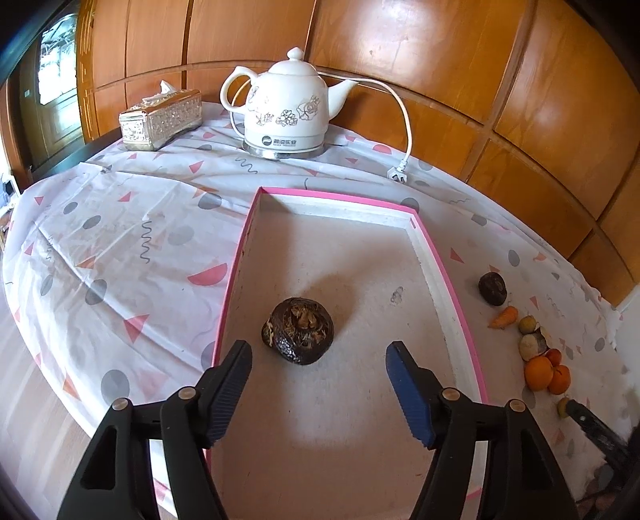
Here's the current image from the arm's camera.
Q1. what's the real distance point <210, 286> to point <212, 107>
(1) 55.6 cm (2) 27.1 cm
A1. (1) 55.6 cm

Q2. For the log: distance between point <261, 261> and point <185, 279>?
(1) 7.2 cm (2) 15.8 cm (3) 3.3 cm
A2. (1) 7.2 cm

Q3. Can you measure point <350, 228> to point <198, 138>?
(1) 70.6 cm (2) 38.6 cm (3) 21.2 cm (4) 11.6 cm
A3. (2) 38.6 cm

